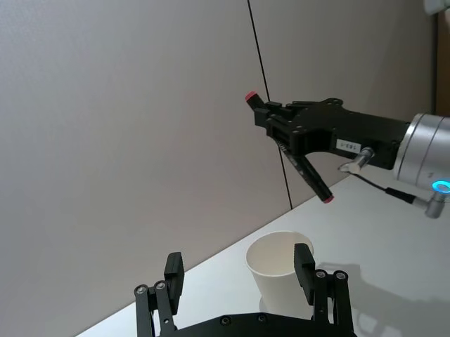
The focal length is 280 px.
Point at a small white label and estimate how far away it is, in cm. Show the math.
Pixel: (346, 145)
Opposite edges: (336, 143), (360, 149)
Size in the image = sqrt((360 - 336)^2 + (149 - 143)^2) = 25 px
Actual size: about 2.0 cm
Depth = focal length * actual size / size in the image = 280 * 2.0 / 25 = 22.4 cm
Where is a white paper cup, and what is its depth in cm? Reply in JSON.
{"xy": [269, 256], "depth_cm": 38.4}
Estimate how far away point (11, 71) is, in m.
0.354
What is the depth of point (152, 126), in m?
0.452
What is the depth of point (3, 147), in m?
0.363
